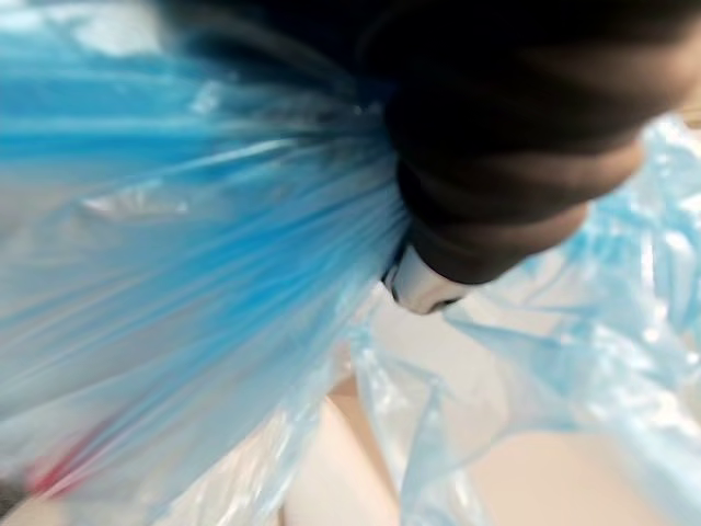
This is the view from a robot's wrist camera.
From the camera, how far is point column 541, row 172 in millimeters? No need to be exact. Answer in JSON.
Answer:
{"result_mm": 83}
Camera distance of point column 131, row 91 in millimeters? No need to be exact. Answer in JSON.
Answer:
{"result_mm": 88}
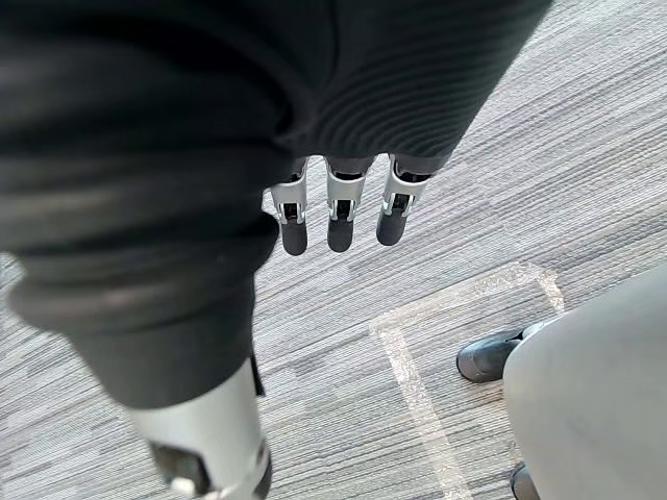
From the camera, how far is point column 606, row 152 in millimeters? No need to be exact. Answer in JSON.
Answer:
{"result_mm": 513}
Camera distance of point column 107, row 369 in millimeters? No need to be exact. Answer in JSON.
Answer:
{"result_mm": 58}
